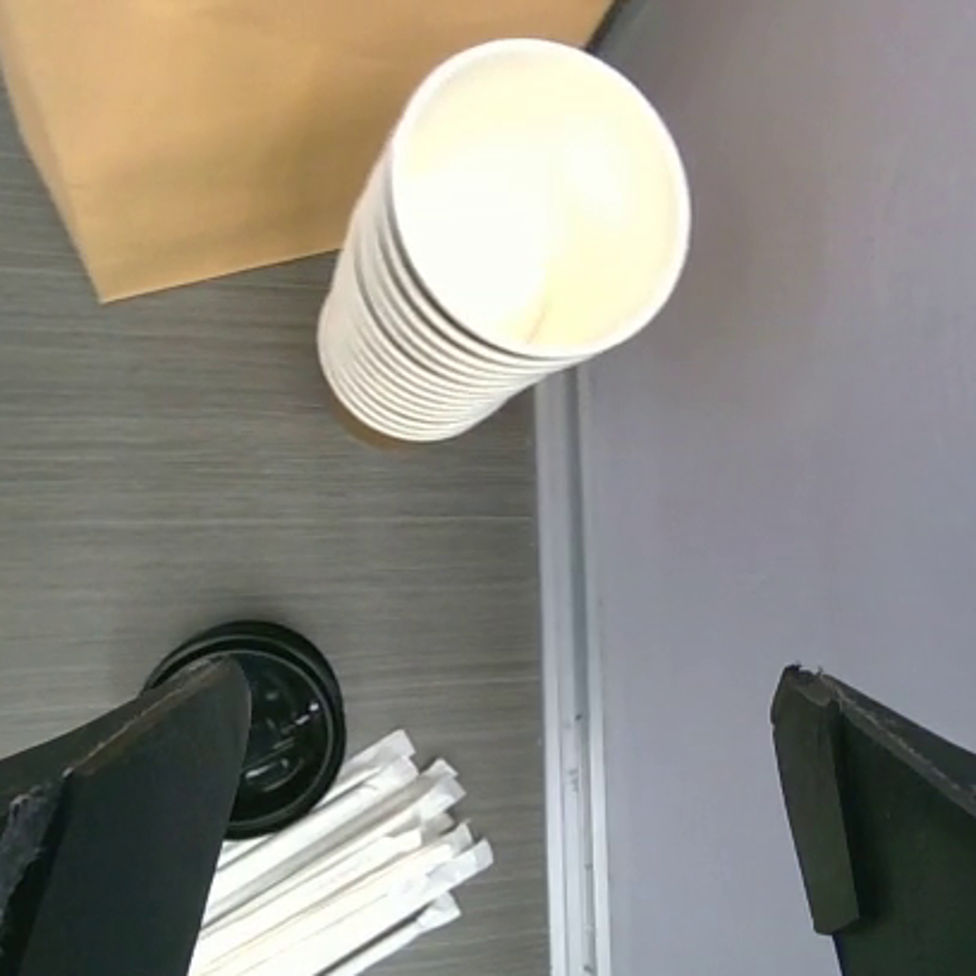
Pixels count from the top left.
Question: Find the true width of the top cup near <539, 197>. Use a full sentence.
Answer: A grasp on the top cup near <539, 197> requires a jaw opening of about 8.7 cm.

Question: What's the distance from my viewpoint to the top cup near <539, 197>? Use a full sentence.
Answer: The depth of the top cup near <539, 197> is 28.3 cm.

